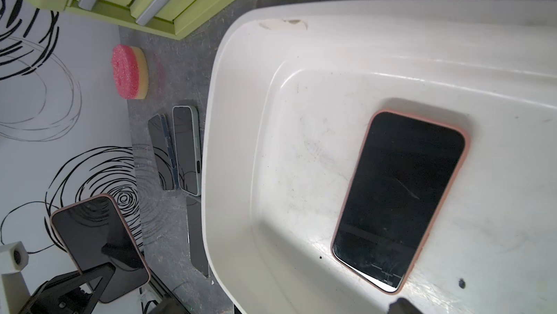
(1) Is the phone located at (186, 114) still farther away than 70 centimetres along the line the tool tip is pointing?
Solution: No
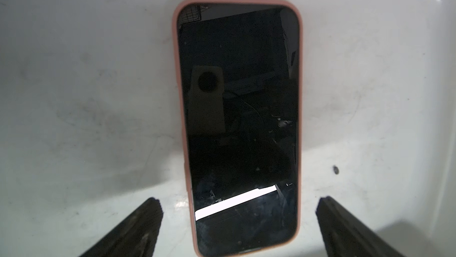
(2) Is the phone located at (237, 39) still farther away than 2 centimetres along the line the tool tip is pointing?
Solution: Yes
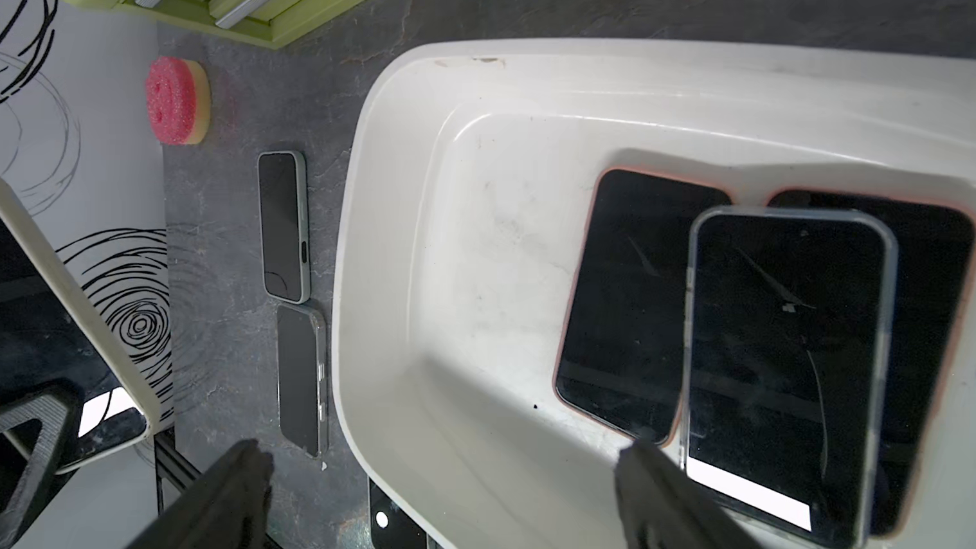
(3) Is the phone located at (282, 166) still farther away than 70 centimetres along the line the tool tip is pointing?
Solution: No
